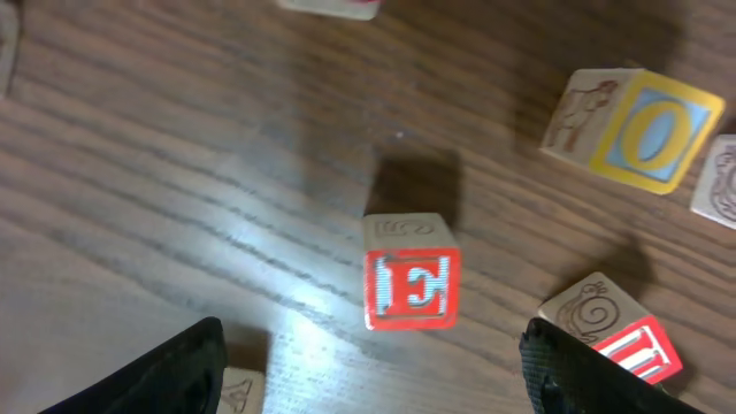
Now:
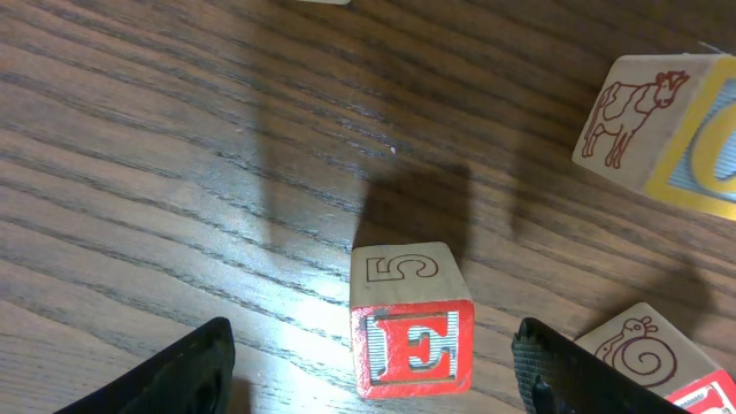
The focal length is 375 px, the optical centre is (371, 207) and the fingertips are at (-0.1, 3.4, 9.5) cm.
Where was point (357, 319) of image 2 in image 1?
[368, 262]
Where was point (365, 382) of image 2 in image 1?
[372, 316]
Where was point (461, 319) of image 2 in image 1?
[451, 264]
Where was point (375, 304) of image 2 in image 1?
[384, 249]
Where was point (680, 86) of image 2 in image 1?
[612, 91]
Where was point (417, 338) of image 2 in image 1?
[415, 279]
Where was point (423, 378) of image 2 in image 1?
[418, 314]
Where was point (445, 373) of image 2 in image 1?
[436, 310]
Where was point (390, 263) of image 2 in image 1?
[395, 225]
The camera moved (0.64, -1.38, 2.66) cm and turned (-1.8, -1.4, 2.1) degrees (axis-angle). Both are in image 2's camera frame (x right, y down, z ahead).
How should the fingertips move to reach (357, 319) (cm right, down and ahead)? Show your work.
In image 1: (368, 262)
Lens distortion: small
Without the rotation = (368, 262) rotated by (1.8, 1.4, -2.1) degrees = (379, 250)
Shift in y = 250 - 319 = -69 px
Pixels from centre = 250 - 207 = 43 px
Depth = (focal length * move down - pixels from centre * move ahead) / shift = (375 * (-1.38) - 43 * 2.66) / (-69) = (-517.5 - 114.38) / (-69) = -631.88 / (-69) = 9.2 cm
Right of the camera = (x - centre x) * depth / focal length = (357 - 371) * 9.2 / 375 = -0.3 cm
Down from the camera = (y - centre y) * depth / focal length = (319 - 207) * 9.2 / 375 = 2.7 cm
Offset = (right, down, depth) - fingertips = (-0.3, 2.7, 9.2) - (-0.1, 3.4, 9.5) = (-0.2, -0.7, -0.3) cm
Would the fingertips close on that exact spot? yes
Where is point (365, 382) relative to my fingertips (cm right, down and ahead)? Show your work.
In image 1: (372, 316)
Lens distortion: small
Without the rotation = (372, 316) rotated by (1.8, 1.4, -2.1) degrees = (385, 303)
Shift in y = 303 - 382 = -79 px
Pixels from centre = 303 - 207 = 96 px
Depth = (focal length * move down - pixels from centre * move ahead) / shift = (375 * (-1.38) - 96 * 2.66) / (-79) = (-517.5 - 255.36) / (-79) = -772.86 / (-79) = 9.8 cm
Right of the camera = (x - centre x) * depth / focal length = (365 - 371) * 9.8 / 375 = -0.2 cm
Down from the camera = (y - centre y) * depth / focal length = (382 - 207) * 9.8 / 375 = 4.6 cm
Offset = (right, down, depth) - fingertips = (-0.2, 4.6, 9.8) - (-0.1, 3.4, 9.5) = (-0.1, 1.2, 0.3) cm
Would the fingertips close on that exact spot? maybe
